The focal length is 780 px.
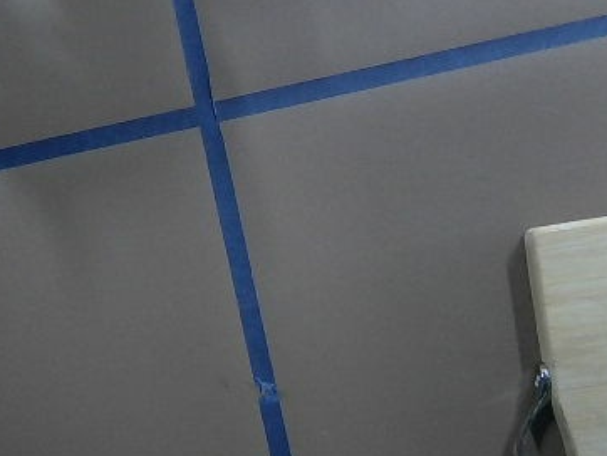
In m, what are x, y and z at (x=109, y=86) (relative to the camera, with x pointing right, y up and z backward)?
(-0.092, 0.068, -0.377)

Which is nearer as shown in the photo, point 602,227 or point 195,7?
point 602,227

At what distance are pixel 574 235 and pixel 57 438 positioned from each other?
262 millimetres

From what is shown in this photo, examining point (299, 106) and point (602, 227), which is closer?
point (602, 227)

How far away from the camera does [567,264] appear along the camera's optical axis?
0.348 meters

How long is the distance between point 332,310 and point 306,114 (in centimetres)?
9.4

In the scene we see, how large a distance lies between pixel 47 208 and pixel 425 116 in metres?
0.185

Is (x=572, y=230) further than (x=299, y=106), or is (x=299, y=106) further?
(x=299, y=106)

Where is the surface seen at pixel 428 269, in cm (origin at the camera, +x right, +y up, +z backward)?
(5.9, -1.9, -36.6)

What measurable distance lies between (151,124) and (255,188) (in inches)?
2.30

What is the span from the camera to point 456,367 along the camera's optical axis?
14.36 inches

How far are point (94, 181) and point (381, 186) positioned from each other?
0.450ft

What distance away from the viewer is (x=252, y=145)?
0.372m

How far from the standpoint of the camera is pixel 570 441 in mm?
348

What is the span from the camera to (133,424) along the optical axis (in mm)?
373

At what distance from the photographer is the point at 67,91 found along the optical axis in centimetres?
37.8

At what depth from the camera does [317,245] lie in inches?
14.56

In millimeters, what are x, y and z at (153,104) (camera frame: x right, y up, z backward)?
(-72, 59, -375)

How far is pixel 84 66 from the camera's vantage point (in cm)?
37.8

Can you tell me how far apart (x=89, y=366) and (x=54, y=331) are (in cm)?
2.4

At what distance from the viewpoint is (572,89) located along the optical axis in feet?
1.193
